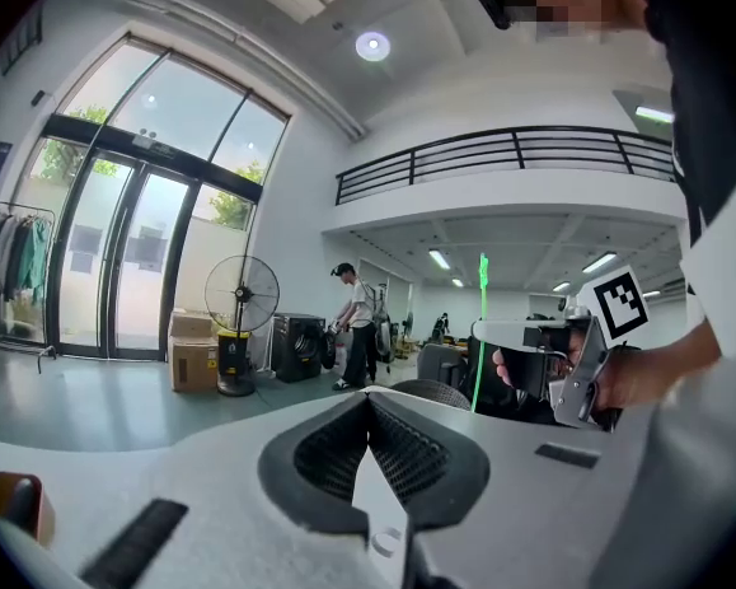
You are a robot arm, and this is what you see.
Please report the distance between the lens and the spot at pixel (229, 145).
Roughly 2144 mm
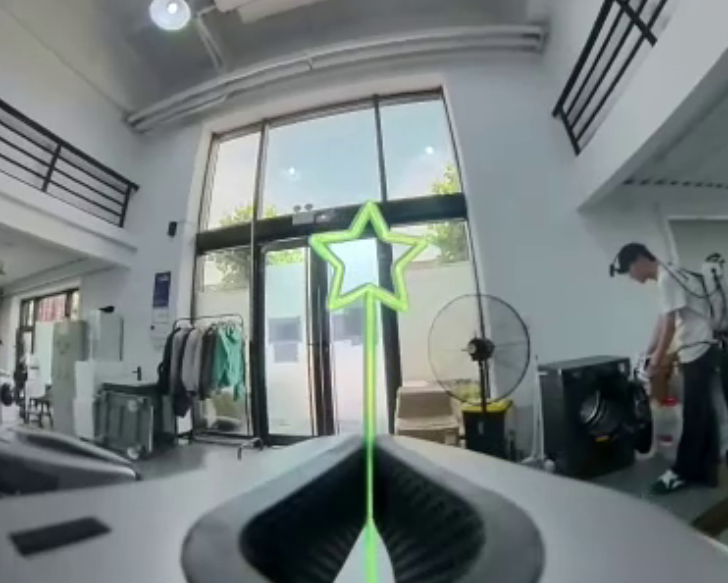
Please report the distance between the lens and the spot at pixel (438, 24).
Roughly 3360 mm
